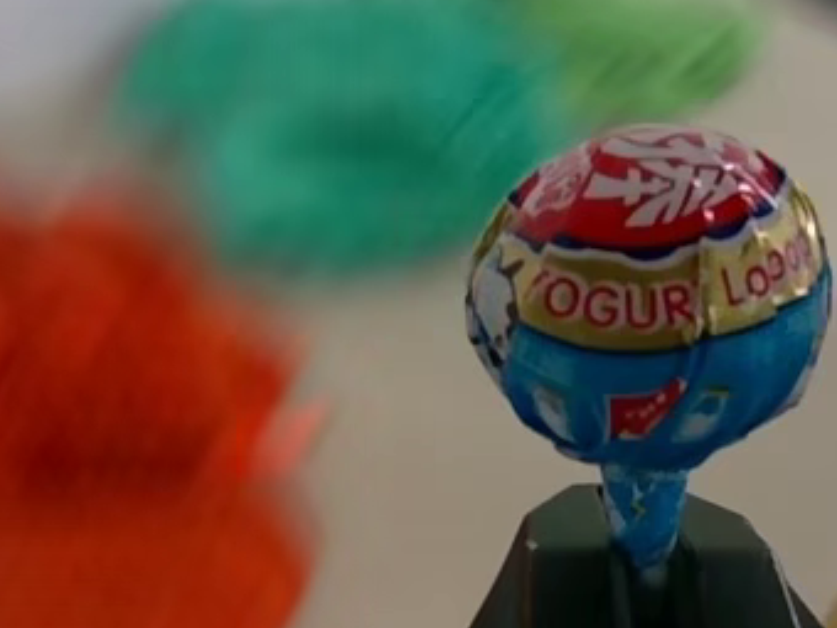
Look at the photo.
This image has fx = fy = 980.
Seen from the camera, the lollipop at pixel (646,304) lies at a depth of 7 centimeters.
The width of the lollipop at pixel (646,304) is 3 centimeters.
